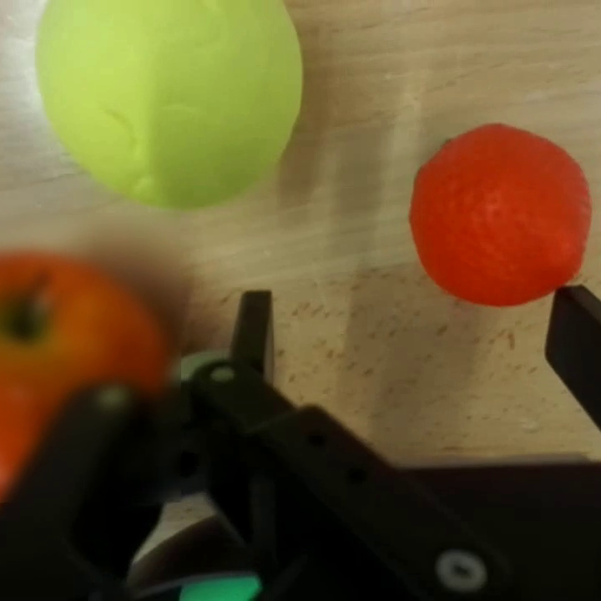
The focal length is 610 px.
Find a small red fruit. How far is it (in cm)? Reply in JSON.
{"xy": [502, 216], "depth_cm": 13.4}
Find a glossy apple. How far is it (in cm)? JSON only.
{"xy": [2, 392], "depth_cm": 13.9}
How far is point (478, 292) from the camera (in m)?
0.14
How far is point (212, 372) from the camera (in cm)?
11.5
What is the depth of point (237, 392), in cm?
10.7
